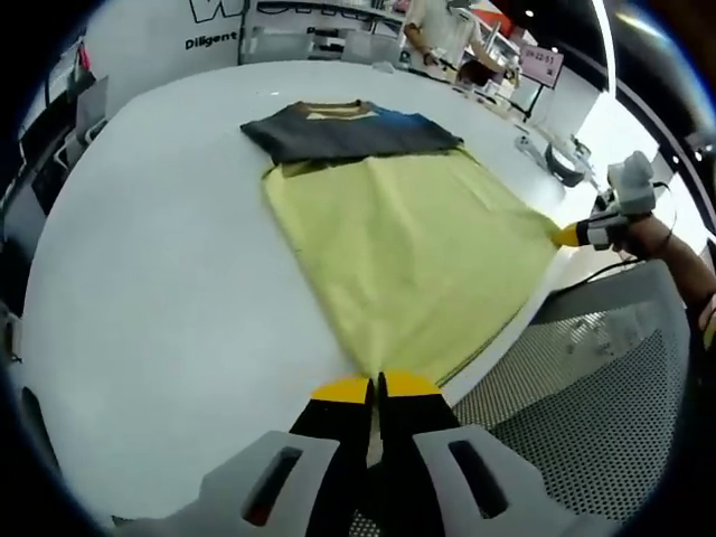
Compared with pixel x=262, y=114, is pixel x=187, y=407 farther from the camera?
(A) No (B) Yes
A
how far between pixel x=464, y=137 and pixel x=472, y=200
(A) 273 millimetres (B) 132 millimetres
A
Depth estimate for pixel x=187, y=163, please.
(A) 361 millimetres (B) 207 millimetres
B
how far apart pixel x=187, y=163 and pixel x=262, y=114
(A) 165 millimetres (B) 115 millimetres
A
Depth comparison between pixel x=537, y=210 and pixel x=472, y=200: which is farther?
(A) pixel x=472, y=200 (B) pixel x=537, y=210
B
